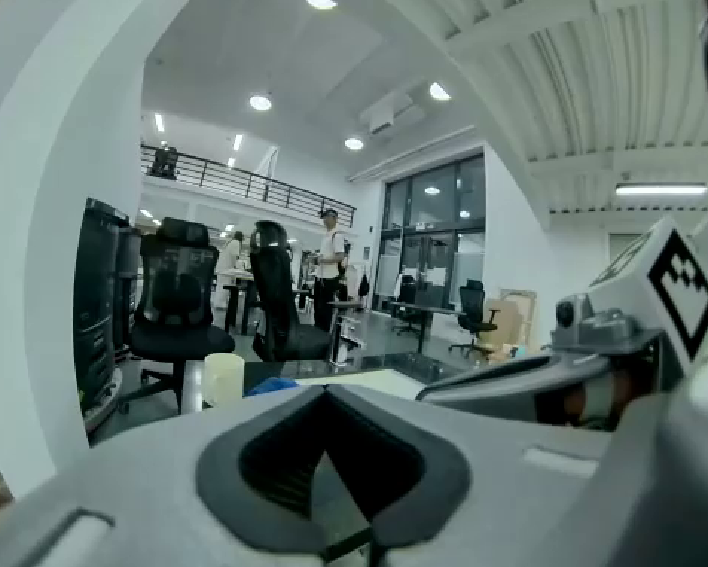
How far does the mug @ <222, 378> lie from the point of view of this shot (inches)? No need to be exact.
14 inches from the camera.
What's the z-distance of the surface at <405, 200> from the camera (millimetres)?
About 6724 millimetres.
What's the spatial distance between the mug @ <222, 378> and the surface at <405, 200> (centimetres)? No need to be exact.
About 718 centimetres.
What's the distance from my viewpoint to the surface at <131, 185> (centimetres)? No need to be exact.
It's about 203 centimetres away.
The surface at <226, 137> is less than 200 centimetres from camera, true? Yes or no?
no
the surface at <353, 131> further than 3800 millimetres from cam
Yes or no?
yes
